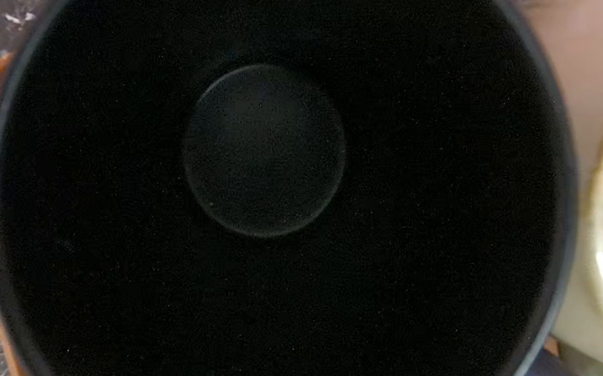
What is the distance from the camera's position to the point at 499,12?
6.1 cm

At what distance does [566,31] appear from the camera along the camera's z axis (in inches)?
3.76

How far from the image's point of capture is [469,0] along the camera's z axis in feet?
0.21

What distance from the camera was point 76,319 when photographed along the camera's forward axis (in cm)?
7.3

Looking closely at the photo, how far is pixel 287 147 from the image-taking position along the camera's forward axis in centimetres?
15.1

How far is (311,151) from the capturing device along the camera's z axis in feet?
0.50

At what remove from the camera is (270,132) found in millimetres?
149

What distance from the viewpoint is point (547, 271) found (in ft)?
0.23

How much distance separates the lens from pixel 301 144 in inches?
5.93

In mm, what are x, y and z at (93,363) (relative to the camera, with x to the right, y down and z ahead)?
(-35, 27, 71)
